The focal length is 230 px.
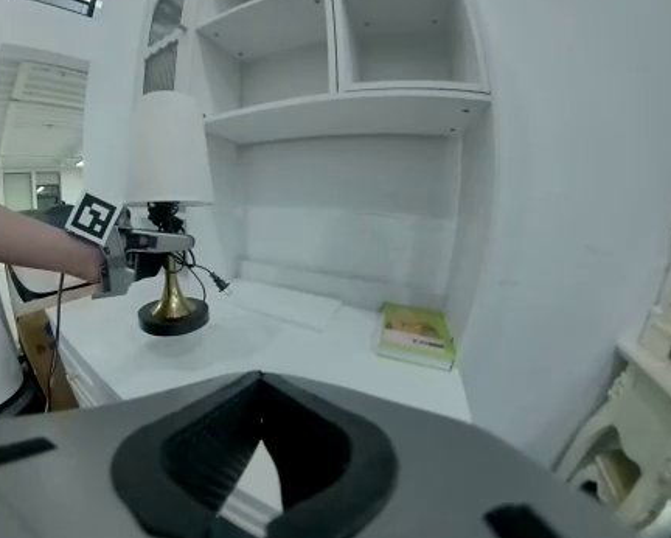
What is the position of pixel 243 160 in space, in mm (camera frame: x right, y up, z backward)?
(-309, 382, -728)

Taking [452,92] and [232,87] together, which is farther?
[232,87]

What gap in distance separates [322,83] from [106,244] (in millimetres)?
694

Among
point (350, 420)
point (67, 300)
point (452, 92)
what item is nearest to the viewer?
point (350, 420)

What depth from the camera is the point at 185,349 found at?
1.277 feet

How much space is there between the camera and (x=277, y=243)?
2.526ft

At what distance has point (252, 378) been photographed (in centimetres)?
9.4

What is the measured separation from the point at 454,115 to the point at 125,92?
60.13 inches

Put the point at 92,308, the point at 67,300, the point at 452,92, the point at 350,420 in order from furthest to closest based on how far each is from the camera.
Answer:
the point at 67,300, the point at 92,308, the point at 452,92, the point at 350,420

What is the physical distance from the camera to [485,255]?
1.368 feet

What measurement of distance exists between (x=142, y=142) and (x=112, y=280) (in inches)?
8.95

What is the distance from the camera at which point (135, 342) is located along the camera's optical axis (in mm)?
361

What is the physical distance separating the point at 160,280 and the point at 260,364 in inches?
22.32

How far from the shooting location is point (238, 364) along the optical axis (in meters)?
0.386

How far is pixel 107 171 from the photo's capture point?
35.55 inches

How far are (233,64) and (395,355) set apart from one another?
0.967 meters

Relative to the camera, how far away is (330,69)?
1.262 ft

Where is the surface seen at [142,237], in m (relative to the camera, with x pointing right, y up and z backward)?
(-0.273, 0.046, -0.261)

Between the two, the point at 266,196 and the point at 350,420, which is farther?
the point at 266,196

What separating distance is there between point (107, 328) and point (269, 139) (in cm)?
70.4

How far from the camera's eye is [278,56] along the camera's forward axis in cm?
58.8

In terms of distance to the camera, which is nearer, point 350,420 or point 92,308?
point 350,420

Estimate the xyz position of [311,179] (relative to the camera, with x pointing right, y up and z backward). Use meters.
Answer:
(-0.066, 0.273, -0.690)
